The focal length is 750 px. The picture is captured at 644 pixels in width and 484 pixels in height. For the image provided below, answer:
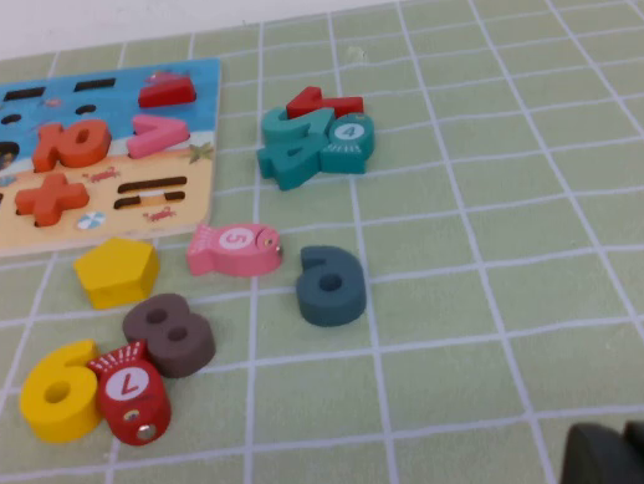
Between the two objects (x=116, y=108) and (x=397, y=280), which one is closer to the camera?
(x=397, y=280)

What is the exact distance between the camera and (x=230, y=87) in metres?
0.467

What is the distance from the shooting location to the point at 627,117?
39.2 cm

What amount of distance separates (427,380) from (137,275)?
0.130 m

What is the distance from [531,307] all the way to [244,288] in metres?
0.118

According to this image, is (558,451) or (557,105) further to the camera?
(557,105)

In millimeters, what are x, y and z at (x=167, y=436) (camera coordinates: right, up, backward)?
(-55, -69, -264)

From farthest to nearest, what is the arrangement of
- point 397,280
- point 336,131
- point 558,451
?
point 336,131
point 397,280
point 558,451

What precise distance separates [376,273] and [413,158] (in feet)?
0.288

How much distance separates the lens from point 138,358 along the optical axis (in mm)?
278

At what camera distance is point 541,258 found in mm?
316

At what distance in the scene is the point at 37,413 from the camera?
0.860 ft

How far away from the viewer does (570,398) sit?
0.260 metres

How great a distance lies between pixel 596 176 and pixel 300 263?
0.146 meters

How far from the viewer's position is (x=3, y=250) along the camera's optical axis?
1.178 feet

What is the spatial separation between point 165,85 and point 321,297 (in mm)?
222

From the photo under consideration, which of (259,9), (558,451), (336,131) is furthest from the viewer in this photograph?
(259,9)

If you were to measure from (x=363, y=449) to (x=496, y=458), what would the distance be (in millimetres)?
43

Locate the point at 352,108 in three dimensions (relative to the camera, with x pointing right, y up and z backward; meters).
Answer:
(0.016, 0.072, -0.410)

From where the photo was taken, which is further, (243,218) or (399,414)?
(243,218)

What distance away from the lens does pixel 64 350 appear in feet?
0.944

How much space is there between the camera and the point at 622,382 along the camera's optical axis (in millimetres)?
263

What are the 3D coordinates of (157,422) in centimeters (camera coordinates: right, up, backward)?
(-5.7, -6.3, -26.0)
